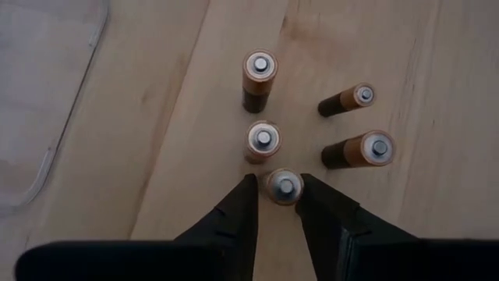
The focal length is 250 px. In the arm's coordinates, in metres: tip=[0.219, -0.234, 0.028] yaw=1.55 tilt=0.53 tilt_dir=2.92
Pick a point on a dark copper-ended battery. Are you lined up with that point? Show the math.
Dark copper-ended battery: at (355, 97)
Going straight down, the gripper lands at: (274, 186)
Gap right in the picture ≈ 0.032 m
Gap up in the picture ≈ 0.037 m
Picture right, in the arm's axes = (cos(yaw), sin(yaw)) = (cos(1.55), sin(1.55)) = (0.021, 1.000)
Picture up, in the arm's axes = (-sin(yaw), cos(yaw)) = (-1.000, 0.021)
Move = gap right × picture right + gap up × picture up = 0.032 × (0.021, 1.000) + 0.037 × (-1.000, 0.021) = (-0.036, 0.033) m
Goal = tip + move = (0.219, -0.234) + (-0.036, 0.033) = (0.183, -0.201) m
Length of the move = √((-0.036)² + 0.033²) = 0.049 m
Lined up (within 0.02 m)? 0.049 ≥ 0.02, so no
